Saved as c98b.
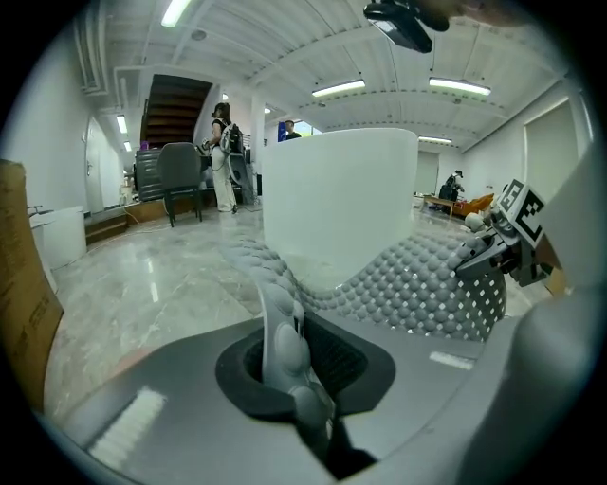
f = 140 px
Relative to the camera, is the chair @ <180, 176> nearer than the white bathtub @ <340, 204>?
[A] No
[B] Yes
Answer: A
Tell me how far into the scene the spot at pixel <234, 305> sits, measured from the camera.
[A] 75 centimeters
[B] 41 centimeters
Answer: B
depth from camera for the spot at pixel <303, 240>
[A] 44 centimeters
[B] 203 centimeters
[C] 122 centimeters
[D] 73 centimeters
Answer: D
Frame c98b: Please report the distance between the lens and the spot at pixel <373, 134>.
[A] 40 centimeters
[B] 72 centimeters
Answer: A
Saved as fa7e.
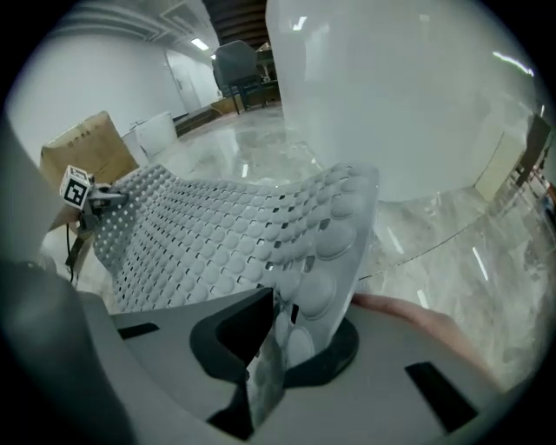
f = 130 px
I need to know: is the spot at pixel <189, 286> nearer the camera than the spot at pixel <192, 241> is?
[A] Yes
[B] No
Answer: A
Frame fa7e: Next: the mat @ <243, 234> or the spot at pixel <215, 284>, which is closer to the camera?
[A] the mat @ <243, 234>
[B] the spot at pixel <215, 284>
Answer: B
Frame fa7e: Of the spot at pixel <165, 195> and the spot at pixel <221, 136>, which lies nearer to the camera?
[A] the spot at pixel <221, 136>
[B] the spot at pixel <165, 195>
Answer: B
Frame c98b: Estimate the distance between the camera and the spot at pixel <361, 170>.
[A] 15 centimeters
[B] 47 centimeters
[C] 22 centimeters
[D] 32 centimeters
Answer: B
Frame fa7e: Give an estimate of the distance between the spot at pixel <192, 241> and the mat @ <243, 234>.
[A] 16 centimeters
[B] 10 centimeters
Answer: B
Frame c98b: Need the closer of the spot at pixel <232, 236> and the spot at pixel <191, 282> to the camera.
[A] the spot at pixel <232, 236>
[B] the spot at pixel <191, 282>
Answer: B
